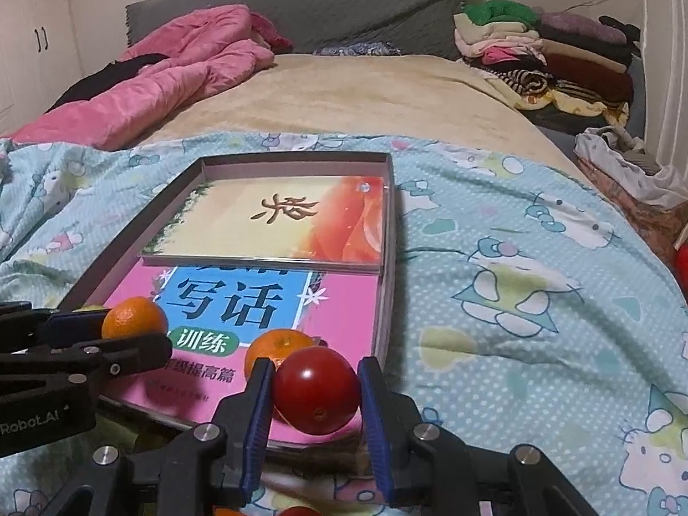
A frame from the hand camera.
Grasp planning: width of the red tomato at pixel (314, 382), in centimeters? 3 cm
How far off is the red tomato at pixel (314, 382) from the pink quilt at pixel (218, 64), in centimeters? 119 cm
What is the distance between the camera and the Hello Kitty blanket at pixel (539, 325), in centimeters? 18 cm
